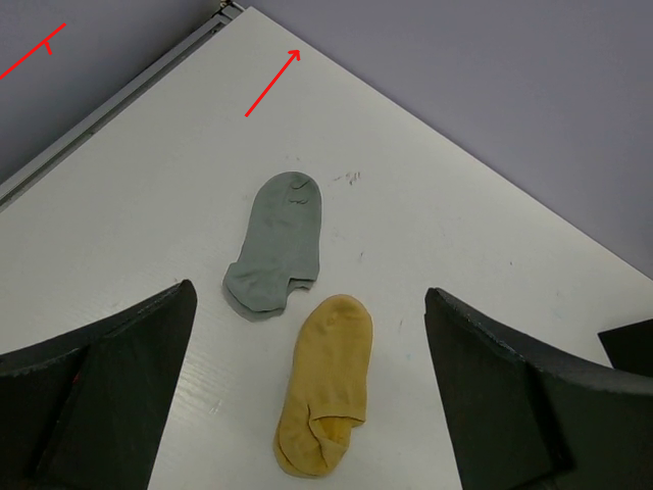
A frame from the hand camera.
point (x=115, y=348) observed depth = 9.3 cm
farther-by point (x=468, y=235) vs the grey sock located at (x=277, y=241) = 11.9 cm
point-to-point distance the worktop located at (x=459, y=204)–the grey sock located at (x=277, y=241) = 27.5 cm
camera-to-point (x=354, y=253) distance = 44.6 cm
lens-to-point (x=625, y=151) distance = 51.0 cm
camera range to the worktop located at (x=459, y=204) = 54.4 cm
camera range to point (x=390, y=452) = 36.8 cm
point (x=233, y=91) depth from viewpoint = 48.3 cm
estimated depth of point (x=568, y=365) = 7.8 cm
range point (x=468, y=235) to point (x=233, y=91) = 35.0 cm
